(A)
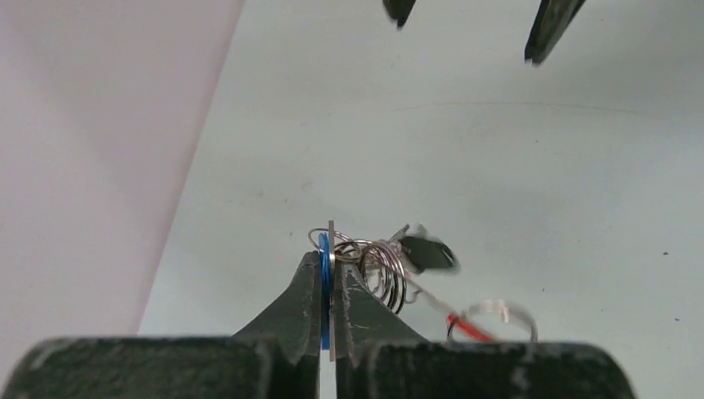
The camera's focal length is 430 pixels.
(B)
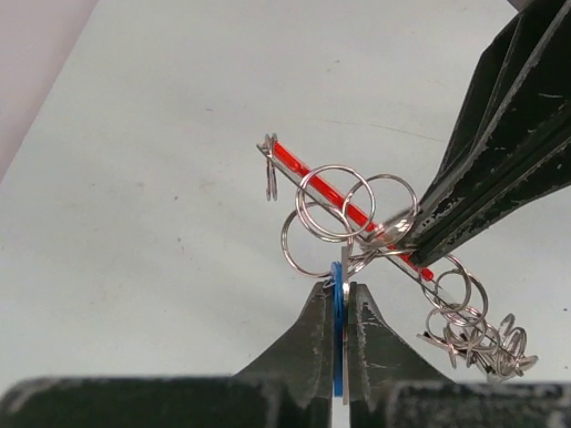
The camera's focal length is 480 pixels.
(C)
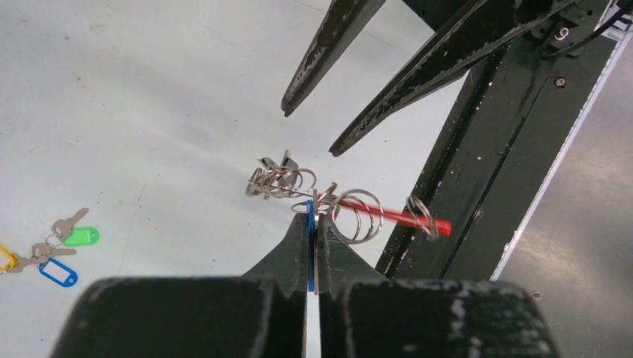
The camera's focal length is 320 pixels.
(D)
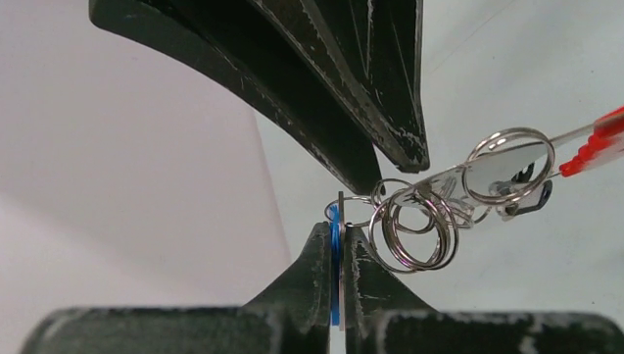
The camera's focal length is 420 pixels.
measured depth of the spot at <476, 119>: 16.5 in
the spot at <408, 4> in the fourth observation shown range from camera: 6.2 in
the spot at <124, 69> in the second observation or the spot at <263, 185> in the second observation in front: The spot at <263, 185> in the second observation
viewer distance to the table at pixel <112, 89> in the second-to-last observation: 15.1 in
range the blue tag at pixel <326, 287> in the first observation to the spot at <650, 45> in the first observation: 14.8 in
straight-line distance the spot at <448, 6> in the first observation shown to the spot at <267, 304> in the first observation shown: 16.2 in
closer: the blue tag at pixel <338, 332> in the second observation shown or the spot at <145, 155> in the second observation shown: The blue tag at pixel <338, 332> in the second observation shown
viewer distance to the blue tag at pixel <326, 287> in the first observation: 4.4 in
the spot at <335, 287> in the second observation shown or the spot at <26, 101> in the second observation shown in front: The spot at <335, 287> in the second observation shown
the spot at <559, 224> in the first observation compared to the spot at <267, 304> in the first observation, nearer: The spot at <559, 224> in the first observation
